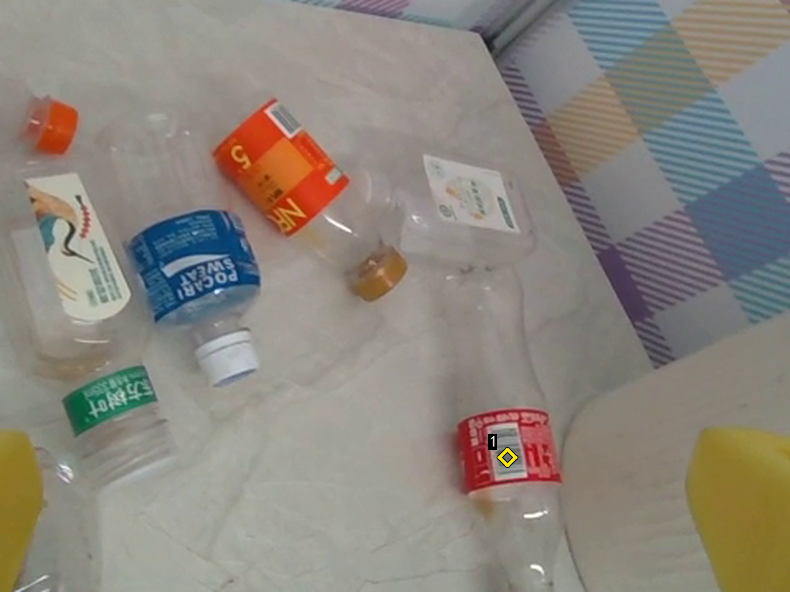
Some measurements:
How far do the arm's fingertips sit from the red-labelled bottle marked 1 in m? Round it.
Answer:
The gap is 0.34 m.
